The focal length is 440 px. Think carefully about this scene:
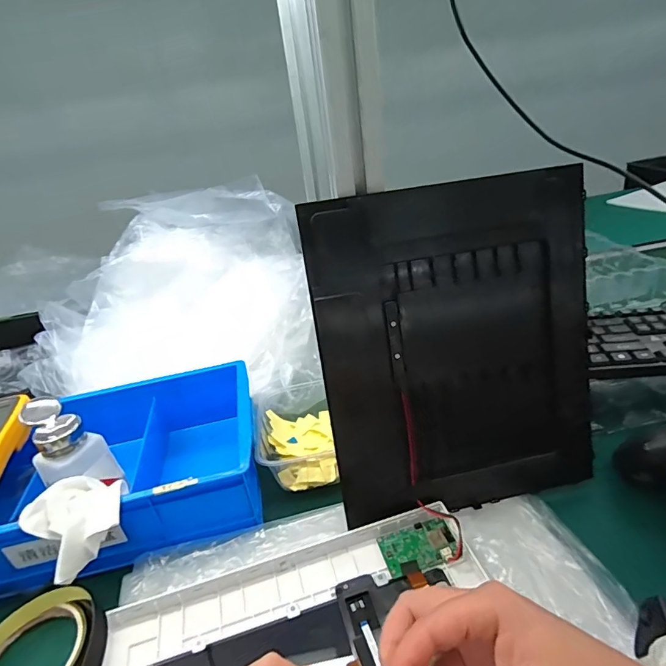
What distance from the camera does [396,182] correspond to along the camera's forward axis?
824mm

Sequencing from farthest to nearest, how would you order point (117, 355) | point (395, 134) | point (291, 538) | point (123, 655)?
point (395, 134) > point (117, 355) > point (291, 538) > point (123, 655)

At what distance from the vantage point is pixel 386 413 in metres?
0.386

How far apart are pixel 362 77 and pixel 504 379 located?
1.963 ft

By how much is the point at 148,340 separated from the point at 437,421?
48.9 centimetres

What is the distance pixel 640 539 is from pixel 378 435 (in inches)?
10.56

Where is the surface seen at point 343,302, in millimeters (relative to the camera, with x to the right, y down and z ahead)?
(9, -24, 355)

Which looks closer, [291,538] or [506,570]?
[506,570]

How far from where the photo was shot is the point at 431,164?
2.525ft

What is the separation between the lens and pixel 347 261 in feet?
1.152

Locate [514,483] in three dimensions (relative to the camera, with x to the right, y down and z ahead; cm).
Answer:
(17.3, 14.2, 42.1)

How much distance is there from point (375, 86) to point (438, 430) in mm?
614

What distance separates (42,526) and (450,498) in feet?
1.147

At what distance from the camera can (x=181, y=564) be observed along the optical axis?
400mm

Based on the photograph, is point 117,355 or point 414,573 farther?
point 117,355

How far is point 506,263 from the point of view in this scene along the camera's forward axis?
0.371m

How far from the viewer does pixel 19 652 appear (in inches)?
14.67

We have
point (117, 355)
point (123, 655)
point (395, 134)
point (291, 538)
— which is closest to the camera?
point (123, 655)

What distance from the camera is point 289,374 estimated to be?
612 mm

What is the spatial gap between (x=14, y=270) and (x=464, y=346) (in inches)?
50.41

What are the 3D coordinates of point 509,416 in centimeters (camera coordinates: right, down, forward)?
(16.2, 7.6, 40.6)

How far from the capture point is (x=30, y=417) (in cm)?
41.7

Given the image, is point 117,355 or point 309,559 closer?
point 309,559
